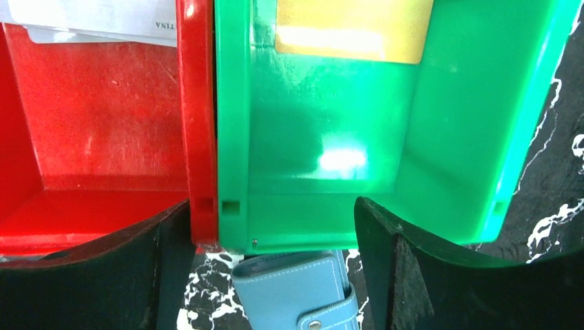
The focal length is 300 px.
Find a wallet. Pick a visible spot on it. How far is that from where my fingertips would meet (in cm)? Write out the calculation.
Where the fingertips would meet: pixel (276, 203), depth: about 14.9 cm
Wallet: pixel (295, 290), depth: about 20.3 cm
Ahead = object depth - fingertip depth = 20.3 - 14.9 = 5.4 cm
Right of the fingertips: about 1.0 cm
Down from the fingertips: about 6.6 cm
Total distance = sqrt(ahead^2 + right^2 + down^2) = sqrt(5.4^2 + 1.0^2 + 6.6^2) = 8.6 cm
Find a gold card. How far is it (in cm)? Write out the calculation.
Location: (372, 30)
Edge pixels: (276, 31), (426, 31)
Apparent size = 426 - 276 = 150 px
Real size: about 8.6 cm
Distance = focal length * real size / apparent size = 300 * 8.6 / 150 = 17.2 cm
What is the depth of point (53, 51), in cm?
15.1
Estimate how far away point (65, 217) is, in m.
0.154
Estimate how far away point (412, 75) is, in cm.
17.9
